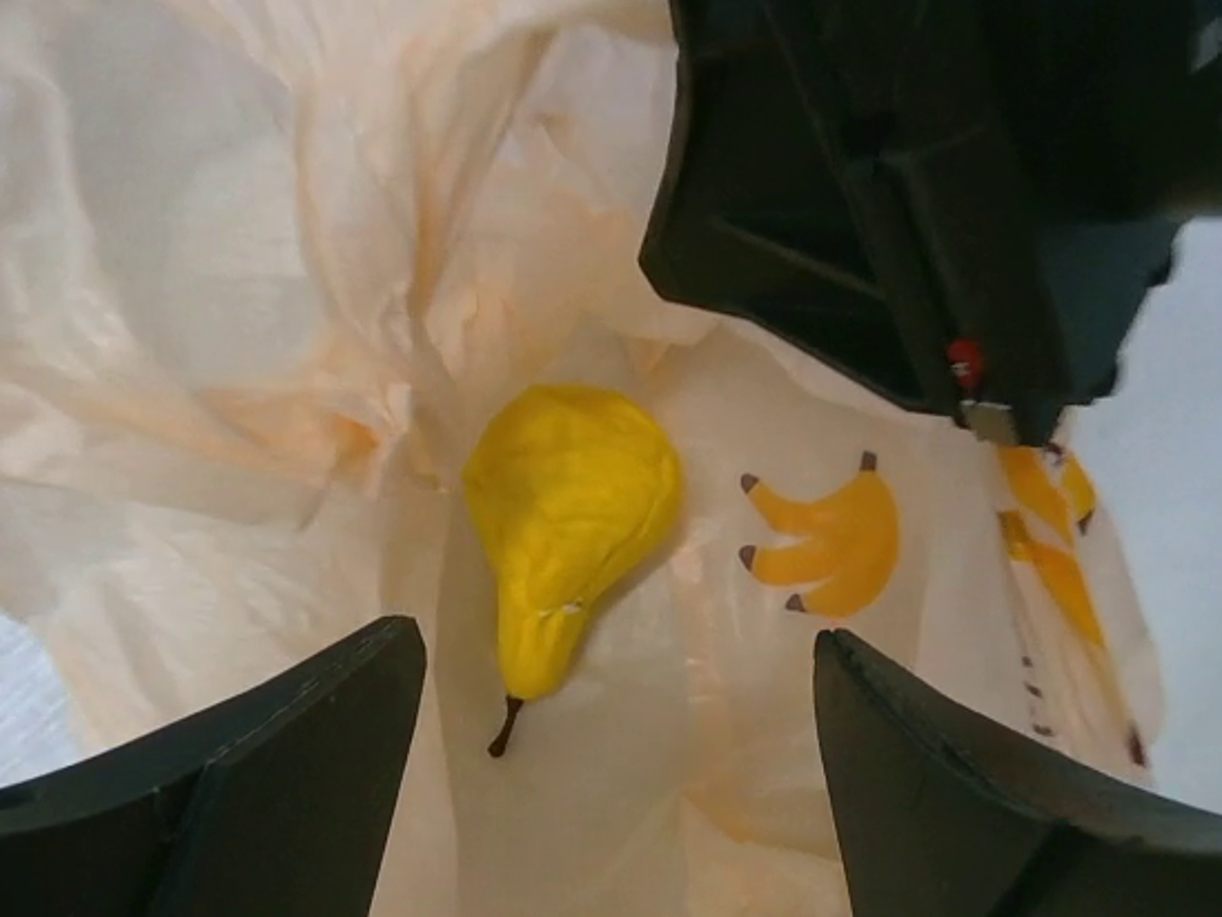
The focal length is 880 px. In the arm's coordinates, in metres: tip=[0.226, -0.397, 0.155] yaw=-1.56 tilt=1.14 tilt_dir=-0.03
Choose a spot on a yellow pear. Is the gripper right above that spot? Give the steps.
Yellow pear: pixel (570, 517)
Where the gripper would land: (596, 701)
Error right in the image ≈ -0.009 m
Error up in the image ≈ 0.050 m
Image right, in the arm's axes = (cos(yaw), sin(yaw)) = (cos(-1.56), sin(-1.56)) = (0.011, -1.000)
Image up, in the arm's axes = (-sin(yaw), cos(yaw)) = (1.000, 0.011)
Move = error right × image right + error up × image up = -0.009 × (0.011, -1.000) + 0.050 × (1.000, 0.011) = (0.050, 0.010) m
Goal = tip + move = (0.226, -0.397) + (0.050, 0.010) = (0.276, -0.387) m
Length of the move = √(0.050² + 0.010²) = 0.051 m
Lined up (within 0.02 m)? 0.051 ≥ 0.02, so no
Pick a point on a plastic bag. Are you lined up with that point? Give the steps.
Plastic bag: pixel (203, 334)
Where the gripper would land: (596, 701)
Error right in the image ≈ -0.127 m
Error up in the image ≈ 0.109 m
Image right, in the arm's axes = (cos(yaw), sin(yaw)) = (cos(-1.56), sin(-1.56)) = (0.011, -1.000)
Image up, in the arm's axes = (-sin(yaw), cos(yaw)) = (1.000, 0.011)
Move = error right × image right + error up × image up = -0.127 × (0.011, -1.000) + 0.109 × (1.000, 0.011) = (0.108, 0.128) m
Goal = tip + move = (0.226, -0.397) + (0.108, 0.128) = (0.334, -0.269) m
Length of the move = √(0.108² + 0.128²) = 0.167 m
Lined up (within 0.02 m)? 0.167 ≥ 0.02, so no
